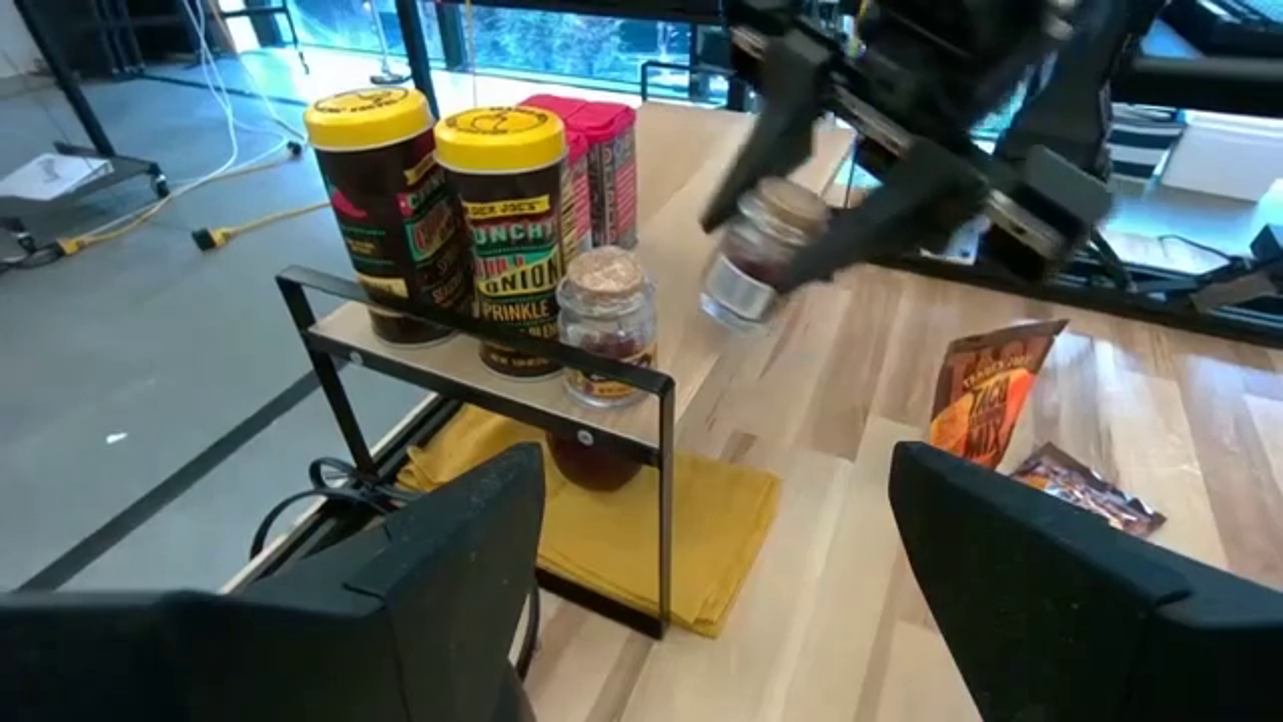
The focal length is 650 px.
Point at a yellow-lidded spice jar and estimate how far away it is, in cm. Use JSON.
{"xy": [502, 143], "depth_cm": 23.0}
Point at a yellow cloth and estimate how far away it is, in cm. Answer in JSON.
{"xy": [598, 542], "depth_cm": 39.3}
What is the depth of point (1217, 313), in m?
0.563
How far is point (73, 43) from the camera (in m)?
3.324
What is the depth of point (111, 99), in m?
3.426
